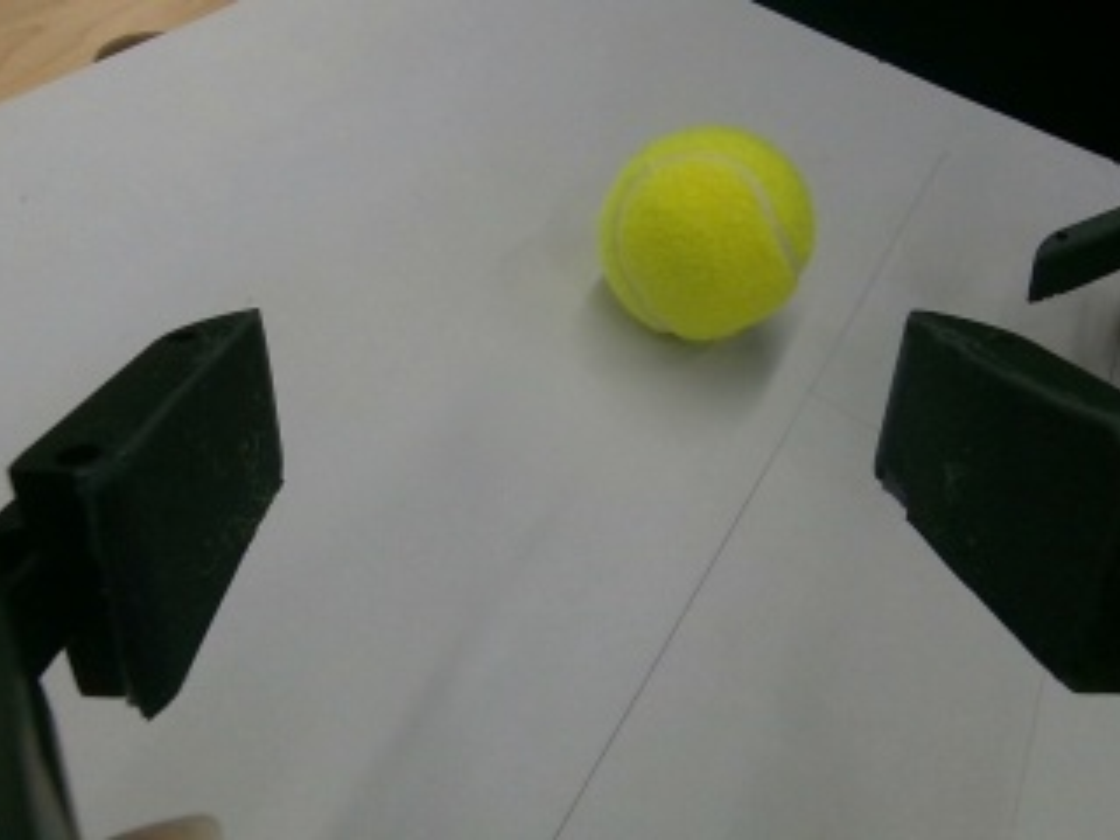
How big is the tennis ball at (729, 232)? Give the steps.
Real size ≈ 6.4 cm
Edge pixels: (600, 232), (813, 232)
Size in the image = 813 - 600 = 213 px
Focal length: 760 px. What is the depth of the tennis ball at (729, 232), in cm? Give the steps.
Distance = focal length * real size / size in the image = 760 * 6.4 / 213 = 22.8 cm
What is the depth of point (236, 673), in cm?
17.7
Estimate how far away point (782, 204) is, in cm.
22.0
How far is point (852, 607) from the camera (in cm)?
21.3
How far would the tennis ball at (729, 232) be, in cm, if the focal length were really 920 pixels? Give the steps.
Distance = focal length * real size / size in the image = 920 * 6.4 / 213 = 27.6 cm
